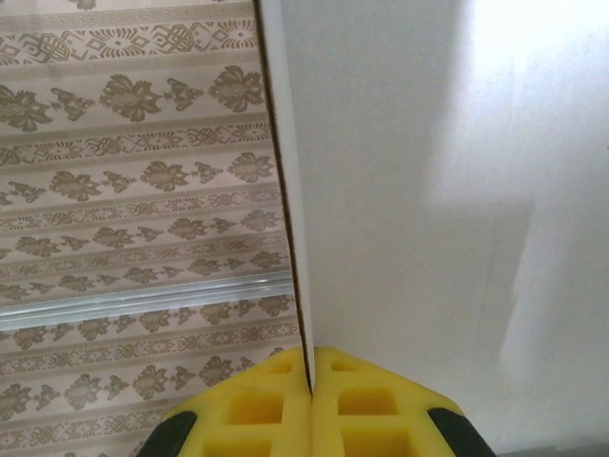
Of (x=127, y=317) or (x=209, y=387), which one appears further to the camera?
(x=127, y=317)

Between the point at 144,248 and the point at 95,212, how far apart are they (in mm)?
124

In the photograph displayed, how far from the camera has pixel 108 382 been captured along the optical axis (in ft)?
2.491

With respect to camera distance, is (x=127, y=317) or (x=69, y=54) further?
(x=127, y=317)

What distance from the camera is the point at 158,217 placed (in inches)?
25.77

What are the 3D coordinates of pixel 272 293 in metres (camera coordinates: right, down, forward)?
(-0.081, 0.152, 0.866)

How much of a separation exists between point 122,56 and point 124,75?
0.025 m

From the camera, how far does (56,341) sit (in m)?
0.805

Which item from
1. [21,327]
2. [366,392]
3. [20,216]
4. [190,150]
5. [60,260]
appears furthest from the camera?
[21,327]

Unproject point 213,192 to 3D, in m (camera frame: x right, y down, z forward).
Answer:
(-0.158, -0.060, 0.625)

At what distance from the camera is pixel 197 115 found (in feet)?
1.634

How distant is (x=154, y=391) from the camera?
750mm

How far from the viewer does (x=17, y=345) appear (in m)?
0.800

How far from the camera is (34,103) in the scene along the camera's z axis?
0.449 meters

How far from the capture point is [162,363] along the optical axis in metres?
0.783

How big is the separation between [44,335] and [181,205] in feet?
1.611

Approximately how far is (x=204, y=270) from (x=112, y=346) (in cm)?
25.5

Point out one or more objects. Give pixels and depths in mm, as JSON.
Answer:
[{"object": "wallpapered wall", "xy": [144, 190], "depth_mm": 597}]
